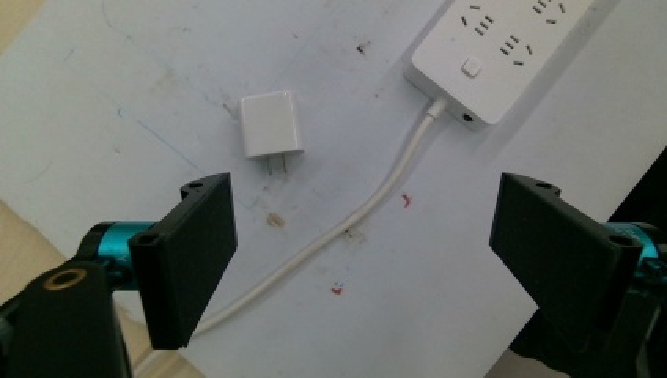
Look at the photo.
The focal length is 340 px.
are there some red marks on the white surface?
yes, there are a couple of small red marks on it.
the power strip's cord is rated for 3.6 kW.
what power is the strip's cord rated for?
3.6 kW
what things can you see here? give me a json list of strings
["power strip", "white cable", "charger adapter", "white board or sheet", "gripper jaws"]
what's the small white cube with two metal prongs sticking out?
it's a plug-in charger adapter.
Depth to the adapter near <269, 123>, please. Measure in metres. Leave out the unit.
0.27
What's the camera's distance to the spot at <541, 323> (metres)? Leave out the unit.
0.29
